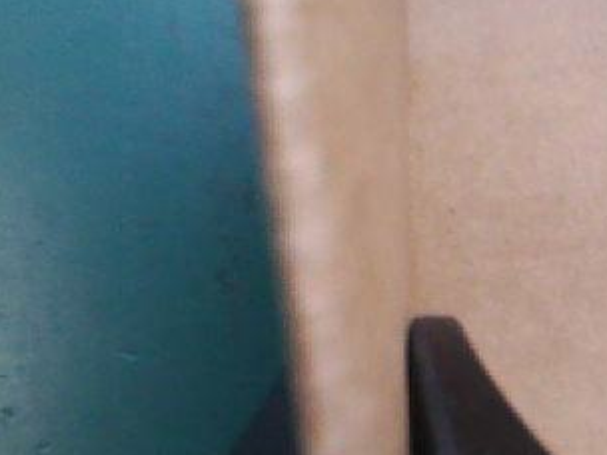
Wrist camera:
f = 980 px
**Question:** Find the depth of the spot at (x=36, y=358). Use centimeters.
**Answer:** Approx. 22.4 centimeters

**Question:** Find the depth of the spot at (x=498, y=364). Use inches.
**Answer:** Approx. 7.2 inches

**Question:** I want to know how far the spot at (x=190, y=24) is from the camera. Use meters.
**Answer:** Approx. 0.209 meters

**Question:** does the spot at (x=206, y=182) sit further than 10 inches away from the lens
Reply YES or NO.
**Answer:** NO

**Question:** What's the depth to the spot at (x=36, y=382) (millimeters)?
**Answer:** Approx. 225 millimeters

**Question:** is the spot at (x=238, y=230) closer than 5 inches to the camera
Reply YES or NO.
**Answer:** NO

